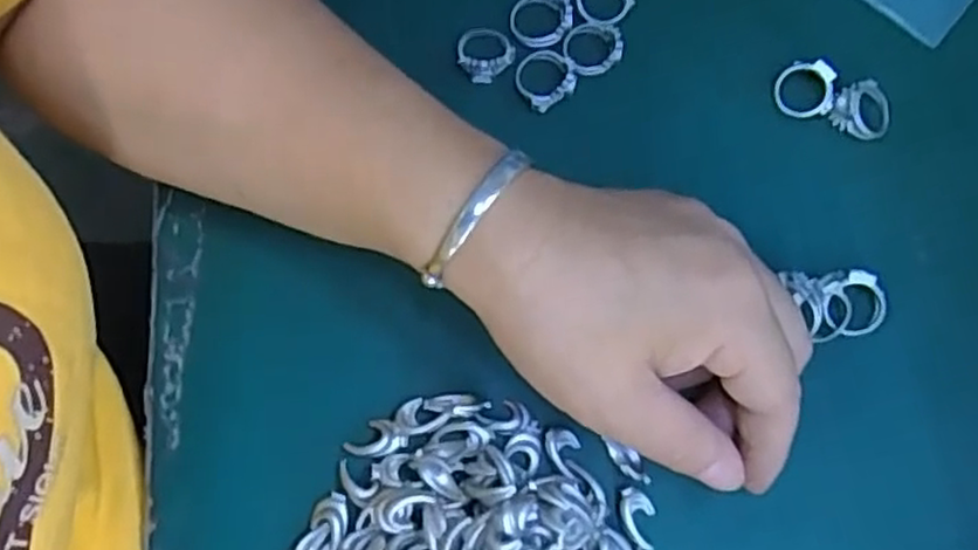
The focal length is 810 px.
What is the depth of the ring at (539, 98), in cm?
30.6
